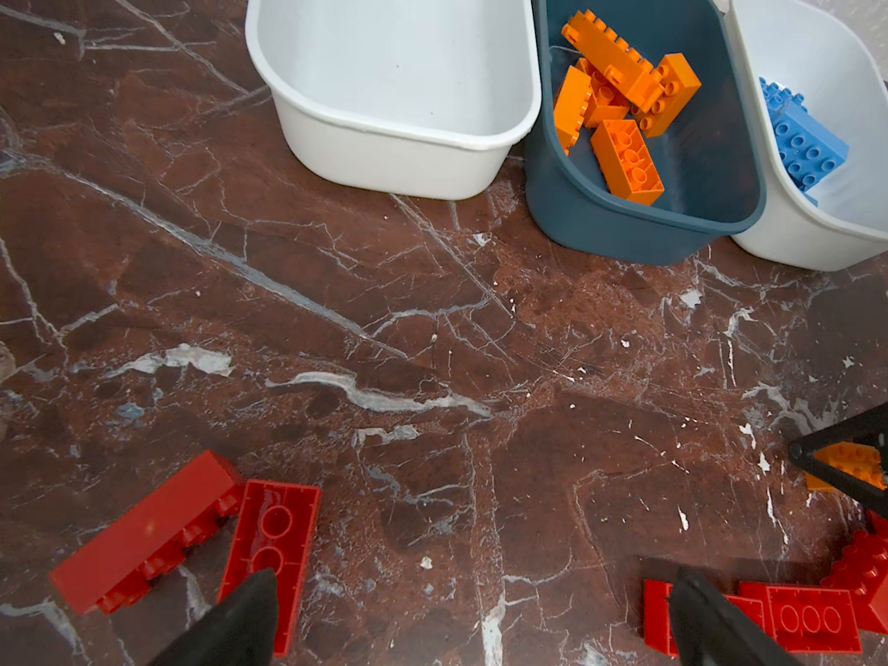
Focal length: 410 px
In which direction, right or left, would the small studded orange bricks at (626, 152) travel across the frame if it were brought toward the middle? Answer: Left
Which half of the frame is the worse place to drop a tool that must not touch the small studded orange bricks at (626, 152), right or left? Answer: Right
